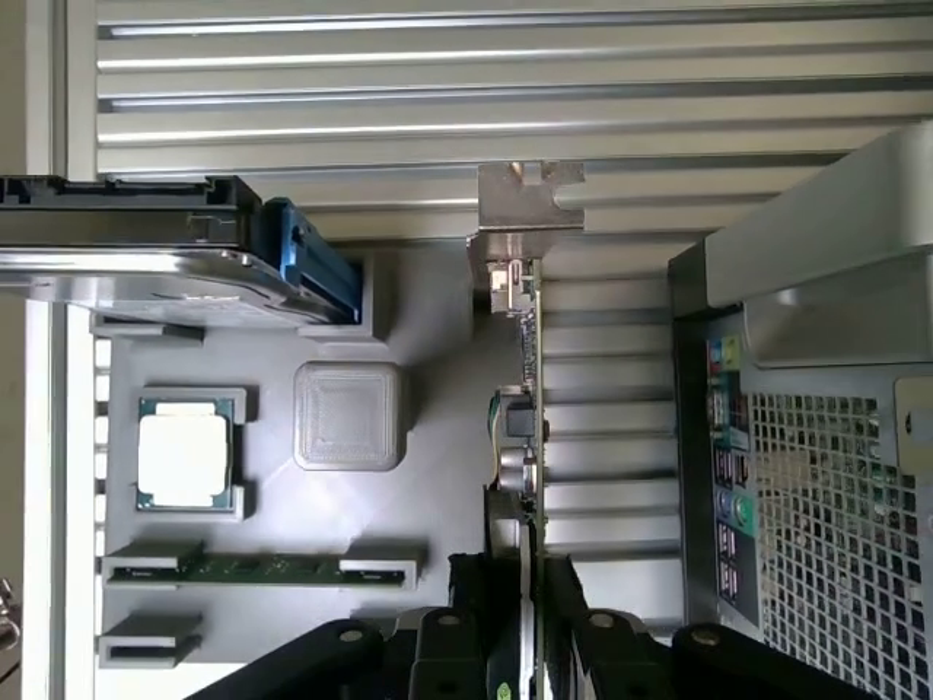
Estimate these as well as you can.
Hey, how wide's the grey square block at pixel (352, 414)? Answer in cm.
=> Looks like 2.8 centimeters.
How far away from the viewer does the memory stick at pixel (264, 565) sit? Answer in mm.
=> Roughly 274 millimeters.
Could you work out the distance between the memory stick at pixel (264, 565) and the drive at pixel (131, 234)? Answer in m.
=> Around 0.185 meters, point to point.
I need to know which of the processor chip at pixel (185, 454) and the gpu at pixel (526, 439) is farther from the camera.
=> The processor chip, by depth.
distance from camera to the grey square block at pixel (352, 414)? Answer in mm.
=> The camera is 150 millimeters from the grey square block at pixel (352, 414).
